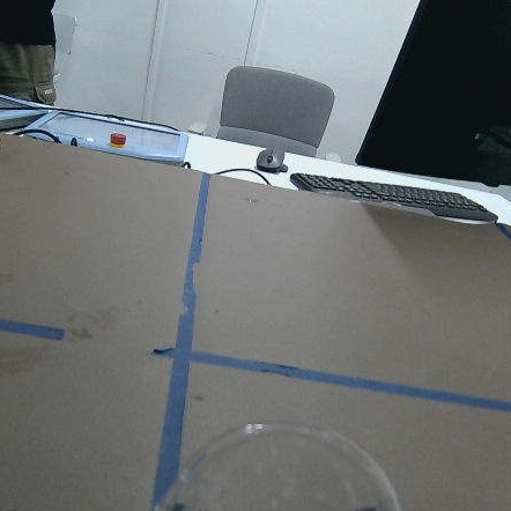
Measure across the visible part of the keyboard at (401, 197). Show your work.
True span ≈ 43.6 cm
Edge pixels: (293, 182), (488, 210)
Span in pixels = √((488 − 293)² + (210 − 182)²) = 197 px
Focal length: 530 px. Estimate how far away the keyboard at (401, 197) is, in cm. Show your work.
Distance = focal length × true span / span in pixels = 530 × 43.6 / 197 = 117.3 cm
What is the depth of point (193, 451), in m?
0.256
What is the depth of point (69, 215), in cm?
48.0
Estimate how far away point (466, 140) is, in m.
0.776
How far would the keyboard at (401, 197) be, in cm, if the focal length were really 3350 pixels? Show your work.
Distance = focal length × true span / span in pixels = 3350 × 43.6 / 197 = 741.4 cm
